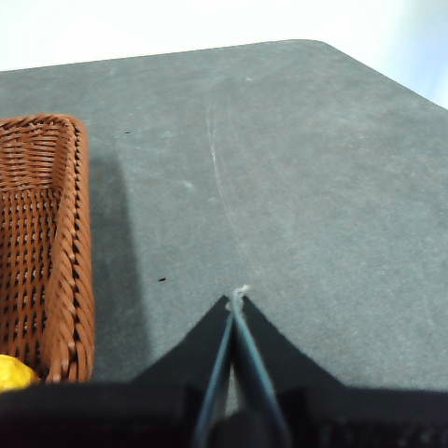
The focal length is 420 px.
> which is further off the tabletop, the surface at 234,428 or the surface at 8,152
The surface at 234,428
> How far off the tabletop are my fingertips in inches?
4.5 inches
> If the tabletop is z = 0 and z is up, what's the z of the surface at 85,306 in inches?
2.6 inches
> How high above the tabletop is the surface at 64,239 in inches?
2.6 inches
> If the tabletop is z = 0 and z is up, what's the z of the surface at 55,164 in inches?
1.2 inches
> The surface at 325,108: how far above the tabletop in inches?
0.0 inches
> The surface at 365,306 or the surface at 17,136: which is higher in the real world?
The surface at 17,136
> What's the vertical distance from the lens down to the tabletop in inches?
8.4 inches
